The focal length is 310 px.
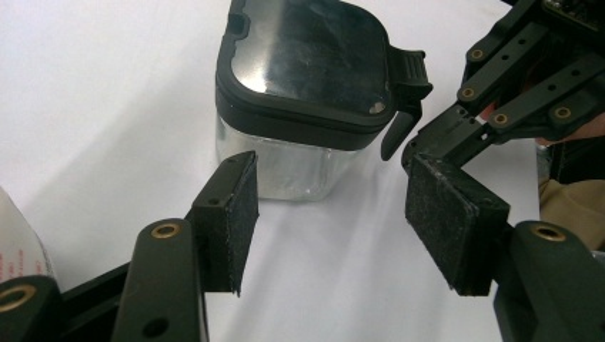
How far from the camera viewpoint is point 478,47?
156 mm

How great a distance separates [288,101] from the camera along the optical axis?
119mm

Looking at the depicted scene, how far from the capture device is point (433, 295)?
187 mm

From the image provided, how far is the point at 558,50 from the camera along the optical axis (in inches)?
5.74

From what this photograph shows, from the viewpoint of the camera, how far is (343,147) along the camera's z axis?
5.24 inches

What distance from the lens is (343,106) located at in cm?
12.3

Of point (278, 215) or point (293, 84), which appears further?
point (278, 215)

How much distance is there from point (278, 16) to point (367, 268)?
14.5 centimetres

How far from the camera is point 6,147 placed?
0.543 ft

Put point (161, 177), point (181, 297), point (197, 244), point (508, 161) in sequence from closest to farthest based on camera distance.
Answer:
point (181, 297) → point (197, 244) → point (161, 177) → point (508, 161)

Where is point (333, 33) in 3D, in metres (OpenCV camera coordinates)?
(0.014, -0.063, 0.141)

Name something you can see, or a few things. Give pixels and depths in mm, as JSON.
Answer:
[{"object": "jar", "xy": [307, 86], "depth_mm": 124}]

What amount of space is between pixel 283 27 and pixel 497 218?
0.112 metres

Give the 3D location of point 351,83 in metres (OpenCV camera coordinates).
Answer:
(0.021, -0.037, 0.130)

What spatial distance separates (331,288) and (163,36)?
0.211m

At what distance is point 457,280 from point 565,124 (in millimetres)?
103

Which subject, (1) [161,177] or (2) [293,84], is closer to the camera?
(2) [293,84]

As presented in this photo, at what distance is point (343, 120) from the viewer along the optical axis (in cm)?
12.2
